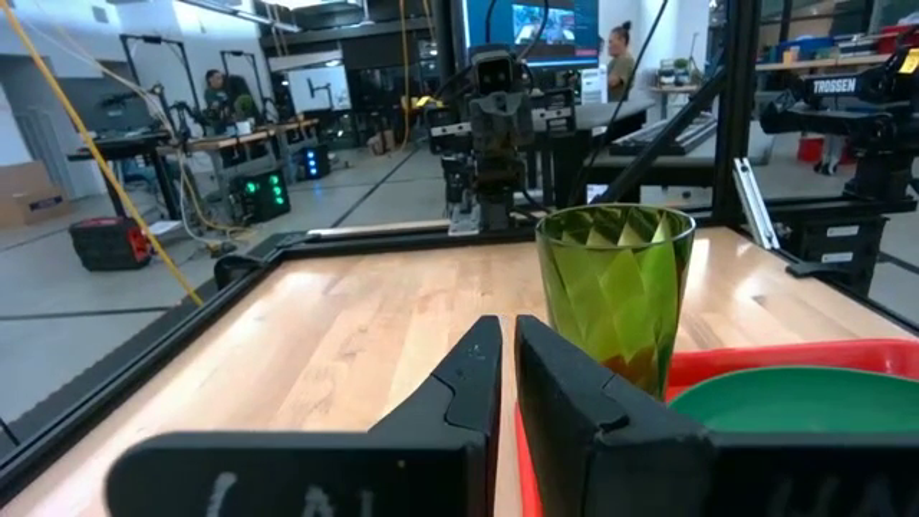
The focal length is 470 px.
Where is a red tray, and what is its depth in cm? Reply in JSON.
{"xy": [888, 356], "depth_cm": 35.7}
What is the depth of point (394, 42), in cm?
488.1
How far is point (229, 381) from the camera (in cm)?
45.0
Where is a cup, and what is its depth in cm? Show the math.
Position in the image: (623, 299)
Endpoints: (544, 282), (679, 307)
Apparent span = √((679 - 544)² + (307 - 282)²) = 137 px
True span ≈ 7.6 cm
Depth = focal length · true span / apparent span = 470 · 7.6 / 137 = 26.1 cm
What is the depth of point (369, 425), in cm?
36.8
